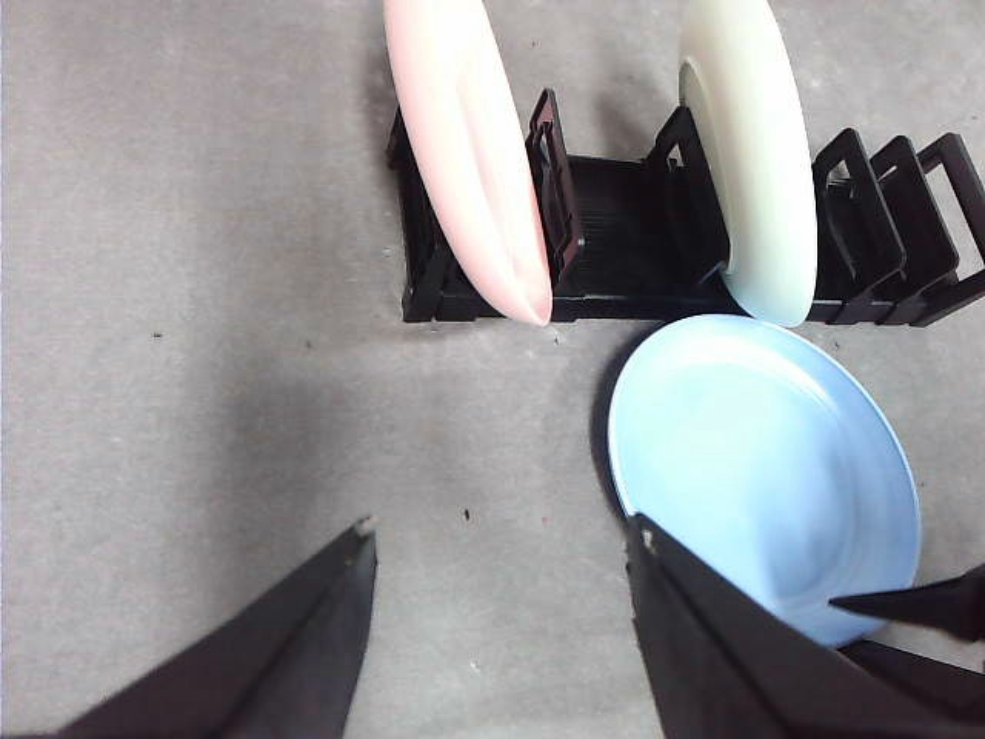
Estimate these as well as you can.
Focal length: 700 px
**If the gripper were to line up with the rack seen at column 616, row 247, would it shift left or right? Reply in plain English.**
Compared with the jaws, the rack seen at column 616, row 247 is off to the right.

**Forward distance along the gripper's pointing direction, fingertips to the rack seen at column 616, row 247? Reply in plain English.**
The rack seen at column 616, row 247 lies ahead of the gripper tips, along the gripper axis, by 13.8 inches.

